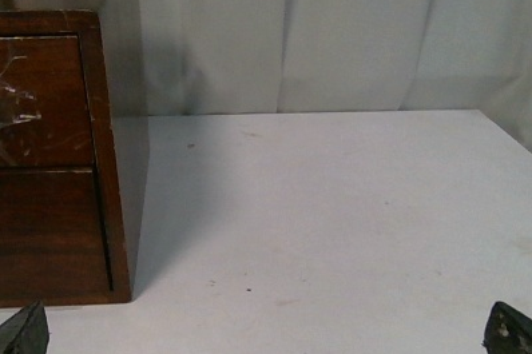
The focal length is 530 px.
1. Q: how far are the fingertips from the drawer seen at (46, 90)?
243 mm
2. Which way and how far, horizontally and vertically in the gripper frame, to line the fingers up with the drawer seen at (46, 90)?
left 104 mm, then down 31 mm
